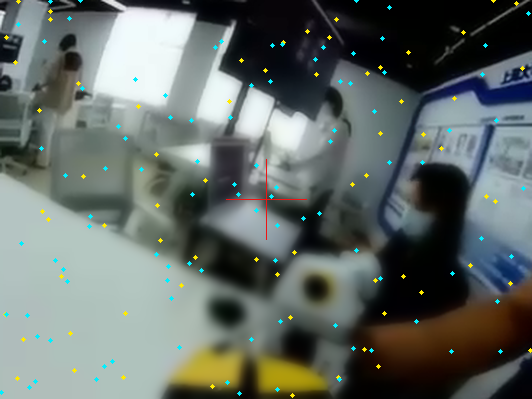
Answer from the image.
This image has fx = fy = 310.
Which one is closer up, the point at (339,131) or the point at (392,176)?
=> the point at (339,131)
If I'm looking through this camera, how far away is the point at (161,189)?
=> 2.23 metres
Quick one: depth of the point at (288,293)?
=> 0.27 metres
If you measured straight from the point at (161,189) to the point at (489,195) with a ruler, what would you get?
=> 2.32 metres
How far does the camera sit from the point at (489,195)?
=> 1.60 metres
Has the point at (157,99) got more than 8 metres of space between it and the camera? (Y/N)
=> N
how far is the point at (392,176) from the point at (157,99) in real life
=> 3.62 metres
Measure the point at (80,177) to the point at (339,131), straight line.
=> 1.87 metres
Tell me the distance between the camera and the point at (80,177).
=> 1.21 metres
